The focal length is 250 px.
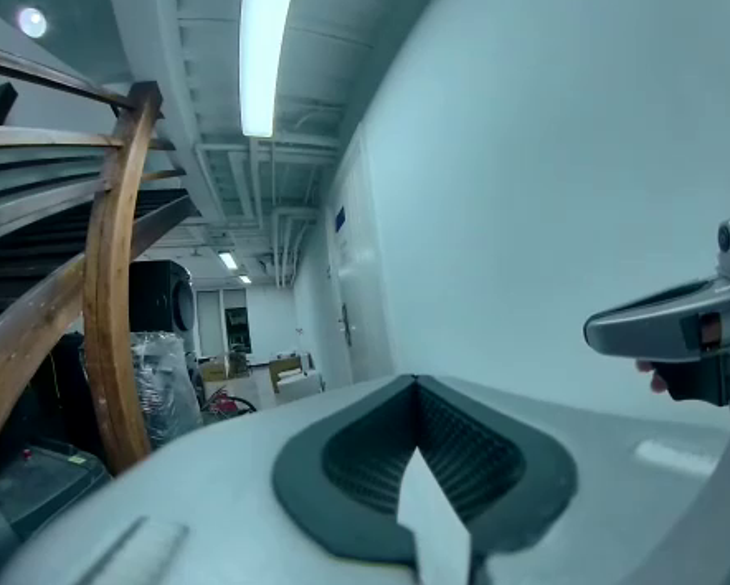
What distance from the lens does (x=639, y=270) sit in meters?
0.246

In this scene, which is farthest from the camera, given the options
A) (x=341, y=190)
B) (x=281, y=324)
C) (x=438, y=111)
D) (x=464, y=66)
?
(x=281, y=324)

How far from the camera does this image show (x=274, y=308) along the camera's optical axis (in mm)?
4062

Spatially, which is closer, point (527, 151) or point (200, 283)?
point (527, 151)

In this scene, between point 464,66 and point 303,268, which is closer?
point 464,66

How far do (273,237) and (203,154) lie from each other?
1.428 m

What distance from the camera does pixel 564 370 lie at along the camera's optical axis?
40.2 centimetres

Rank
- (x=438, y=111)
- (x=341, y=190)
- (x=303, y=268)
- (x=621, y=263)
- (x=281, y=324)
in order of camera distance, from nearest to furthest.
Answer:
(x=621, y=263) < (x=438, y=111) < (x=341, y=190) < (x=303, y=268) < (x=281, y=324)

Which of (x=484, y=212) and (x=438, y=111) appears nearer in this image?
(x=484, y=212)

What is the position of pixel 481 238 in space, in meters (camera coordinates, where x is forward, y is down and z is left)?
(0.571, -0.132, -0.293)

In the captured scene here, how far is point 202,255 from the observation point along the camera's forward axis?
334.3 centimetres

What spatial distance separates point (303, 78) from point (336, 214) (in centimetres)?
98.4

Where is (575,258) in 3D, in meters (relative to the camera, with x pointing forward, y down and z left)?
(0.352, -0.051, -0.380)

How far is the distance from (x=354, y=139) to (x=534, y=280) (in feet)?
4.217

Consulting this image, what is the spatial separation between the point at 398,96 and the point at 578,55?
30.01 inches

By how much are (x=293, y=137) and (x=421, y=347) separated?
1516 millimetres

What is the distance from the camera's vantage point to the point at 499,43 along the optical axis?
0.361 metres

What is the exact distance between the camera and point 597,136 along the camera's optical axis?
255 mm

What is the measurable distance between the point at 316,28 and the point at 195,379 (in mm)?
2804

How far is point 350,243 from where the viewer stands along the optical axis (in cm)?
160.5

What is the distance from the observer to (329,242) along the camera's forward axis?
2.077m

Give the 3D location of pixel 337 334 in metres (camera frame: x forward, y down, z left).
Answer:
(2.293, 0.383, 0.248)

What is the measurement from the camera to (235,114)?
1.426 m
